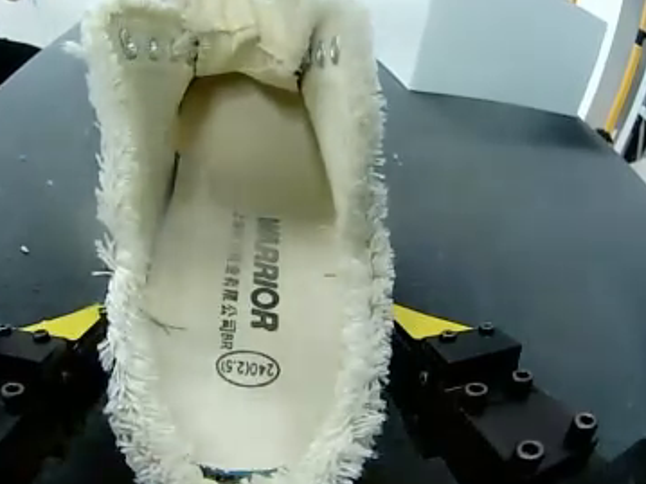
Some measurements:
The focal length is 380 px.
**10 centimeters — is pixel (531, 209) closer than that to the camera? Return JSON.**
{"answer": false}

